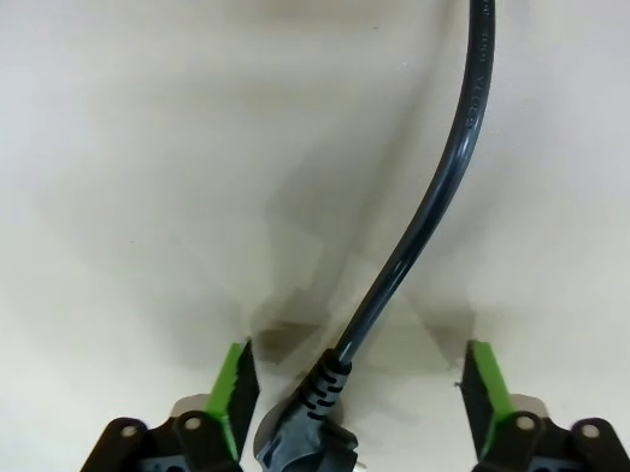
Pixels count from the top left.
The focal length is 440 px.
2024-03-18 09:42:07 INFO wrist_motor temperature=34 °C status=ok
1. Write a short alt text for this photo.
Power cable and plug between gripper jaws
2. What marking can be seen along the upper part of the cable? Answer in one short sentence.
There is small raised lettering along it.
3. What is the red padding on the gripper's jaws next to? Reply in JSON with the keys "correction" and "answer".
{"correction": "The padding is green, not red.", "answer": "It is next to the black parts of the jaws."}
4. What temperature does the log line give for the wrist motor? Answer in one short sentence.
The log gives a wrist motor temperature of 34 °C.
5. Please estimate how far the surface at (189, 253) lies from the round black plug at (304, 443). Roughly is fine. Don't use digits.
Seventy-seven millimetres
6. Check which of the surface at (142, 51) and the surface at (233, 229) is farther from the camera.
The surface at (233, 229)
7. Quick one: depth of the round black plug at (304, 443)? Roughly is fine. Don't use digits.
One hundred forty-one millimetres
